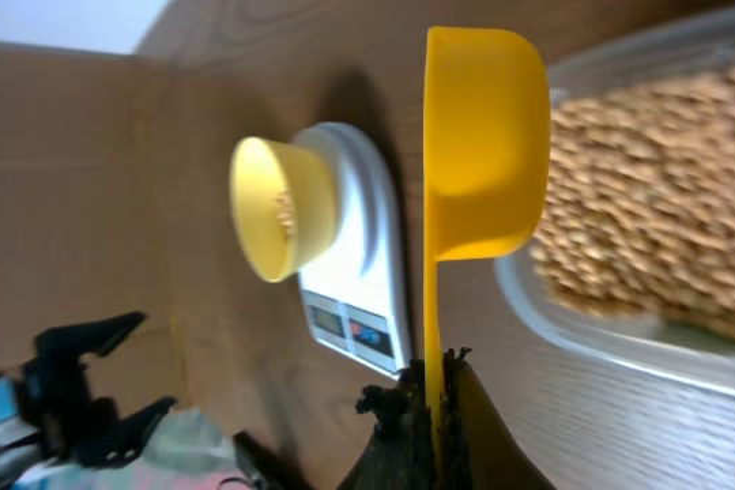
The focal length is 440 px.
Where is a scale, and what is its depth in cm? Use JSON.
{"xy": [351, 279], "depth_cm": 37.6}
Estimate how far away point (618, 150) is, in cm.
17.3
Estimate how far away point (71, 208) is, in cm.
89.7
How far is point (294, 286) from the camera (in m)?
0.53
